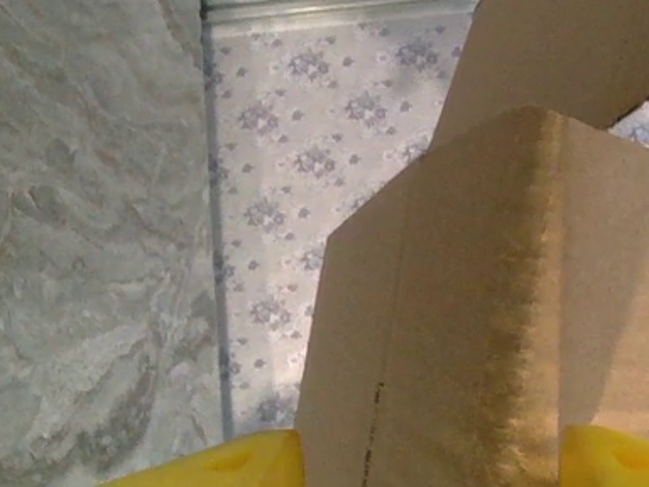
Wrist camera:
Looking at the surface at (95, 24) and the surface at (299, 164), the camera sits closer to the surface at (95, 24).
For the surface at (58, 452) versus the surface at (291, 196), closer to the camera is the surface at (58, 452).
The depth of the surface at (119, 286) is five hundred forty-nine millimetres.
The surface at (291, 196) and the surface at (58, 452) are four hundred eight millimetres apart.
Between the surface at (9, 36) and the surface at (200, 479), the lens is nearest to the surface at (200, 479).
